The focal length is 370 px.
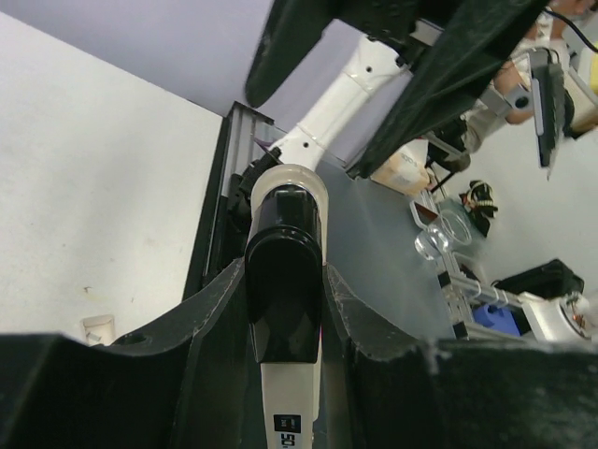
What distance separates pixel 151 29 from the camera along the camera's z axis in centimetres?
63.3

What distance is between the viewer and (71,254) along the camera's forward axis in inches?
16.57

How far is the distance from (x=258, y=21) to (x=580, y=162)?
2.169 meters

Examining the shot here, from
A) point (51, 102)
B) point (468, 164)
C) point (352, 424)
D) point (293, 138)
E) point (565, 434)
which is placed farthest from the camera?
point (468, 164)

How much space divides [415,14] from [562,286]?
2.025 metres

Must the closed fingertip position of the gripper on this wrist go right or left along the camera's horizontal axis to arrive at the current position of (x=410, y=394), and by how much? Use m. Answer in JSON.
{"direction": "right", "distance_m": 0.016}

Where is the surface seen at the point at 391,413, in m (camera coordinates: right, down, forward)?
(0.011, 0.021, 0.041)

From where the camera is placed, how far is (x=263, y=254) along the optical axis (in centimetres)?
12.3

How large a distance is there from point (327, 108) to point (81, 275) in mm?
351

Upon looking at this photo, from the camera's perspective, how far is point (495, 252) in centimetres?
231.5

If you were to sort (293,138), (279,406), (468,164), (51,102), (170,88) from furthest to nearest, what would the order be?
(468,164), (170,88), (51,102), (293,138), (279,406)

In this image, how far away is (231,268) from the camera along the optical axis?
5.27 inches

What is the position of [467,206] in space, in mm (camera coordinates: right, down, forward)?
(1150, -151, 2466)

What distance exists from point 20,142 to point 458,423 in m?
0.582

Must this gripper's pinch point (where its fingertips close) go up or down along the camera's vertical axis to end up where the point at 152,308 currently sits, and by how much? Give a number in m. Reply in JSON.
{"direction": "down", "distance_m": 0.078}

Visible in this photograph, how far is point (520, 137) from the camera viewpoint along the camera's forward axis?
237.4cm

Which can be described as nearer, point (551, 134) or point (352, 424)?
point (352, 424)

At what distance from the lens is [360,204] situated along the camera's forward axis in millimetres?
804

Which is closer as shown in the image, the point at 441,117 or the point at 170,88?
the point at 441,117

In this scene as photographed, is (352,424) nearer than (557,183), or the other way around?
(352,424)

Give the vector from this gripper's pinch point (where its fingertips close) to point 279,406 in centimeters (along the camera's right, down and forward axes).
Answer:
(-0.3, 6.3, 1.5)

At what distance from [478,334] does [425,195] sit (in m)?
0.404

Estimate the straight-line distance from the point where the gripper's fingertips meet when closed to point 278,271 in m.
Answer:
0.024

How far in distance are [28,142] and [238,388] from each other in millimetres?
513

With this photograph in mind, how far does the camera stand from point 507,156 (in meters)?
2.418

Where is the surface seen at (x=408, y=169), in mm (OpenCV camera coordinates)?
(262, -138, 860)

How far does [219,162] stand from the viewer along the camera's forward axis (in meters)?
0.641
